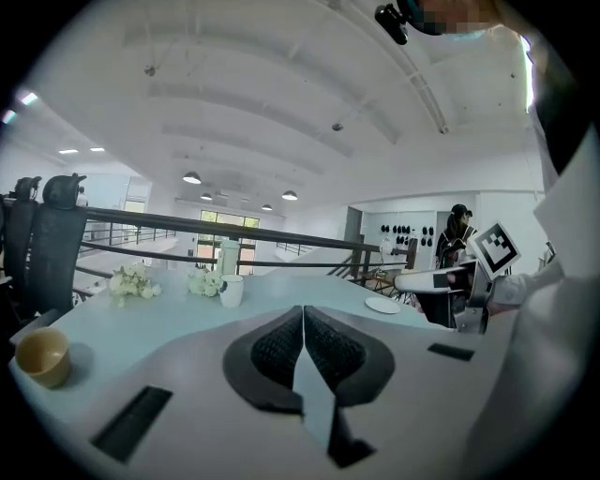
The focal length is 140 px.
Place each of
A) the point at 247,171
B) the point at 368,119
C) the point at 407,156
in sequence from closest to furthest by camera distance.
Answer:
1. the point at 368,119
2. the point at 407,156
3. the point at 247,171

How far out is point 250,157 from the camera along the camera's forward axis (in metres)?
4.119

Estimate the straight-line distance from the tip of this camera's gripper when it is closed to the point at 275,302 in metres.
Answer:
0.434

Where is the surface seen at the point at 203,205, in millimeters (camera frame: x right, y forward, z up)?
(-4281, 5441, 1437)

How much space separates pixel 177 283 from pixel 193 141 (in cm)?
486.2

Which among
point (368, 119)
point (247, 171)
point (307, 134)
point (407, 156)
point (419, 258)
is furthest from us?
point (247, 171)

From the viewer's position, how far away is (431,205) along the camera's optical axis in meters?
3.071

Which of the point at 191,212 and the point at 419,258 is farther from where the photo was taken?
the point at 191,212

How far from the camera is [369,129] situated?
257.8cm

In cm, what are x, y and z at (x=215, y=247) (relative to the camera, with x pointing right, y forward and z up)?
(-388.6, 582.0, -39.6)

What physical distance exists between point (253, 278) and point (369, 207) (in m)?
4.828

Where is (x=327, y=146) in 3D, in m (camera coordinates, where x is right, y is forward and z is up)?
(0.728, 3.451, 2.518)

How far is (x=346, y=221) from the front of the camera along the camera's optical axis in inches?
174.65

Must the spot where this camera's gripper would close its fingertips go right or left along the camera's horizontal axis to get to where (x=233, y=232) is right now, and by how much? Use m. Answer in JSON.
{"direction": "left", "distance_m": 0.408}

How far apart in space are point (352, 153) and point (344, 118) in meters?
1.434

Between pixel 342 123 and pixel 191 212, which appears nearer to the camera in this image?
pixel 342 123

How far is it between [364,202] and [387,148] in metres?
1.506

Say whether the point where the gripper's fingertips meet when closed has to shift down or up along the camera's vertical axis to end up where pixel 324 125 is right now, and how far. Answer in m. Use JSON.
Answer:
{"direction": "up", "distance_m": 2.733}

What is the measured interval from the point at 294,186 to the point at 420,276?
6234mm

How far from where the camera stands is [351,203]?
3.917 m

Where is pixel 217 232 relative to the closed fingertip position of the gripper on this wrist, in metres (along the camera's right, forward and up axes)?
(-0.494, 0.638, 0.090)

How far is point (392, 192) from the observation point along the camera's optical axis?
2.784 metres

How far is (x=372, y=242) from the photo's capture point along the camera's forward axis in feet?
16.072

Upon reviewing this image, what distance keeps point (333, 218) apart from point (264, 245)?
3.956m

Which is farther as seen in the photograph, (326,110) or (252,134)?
(252,134)

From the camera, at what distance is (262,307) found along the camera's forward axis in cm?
43.5

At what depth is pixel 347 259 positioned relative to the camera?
325.2 centimetres
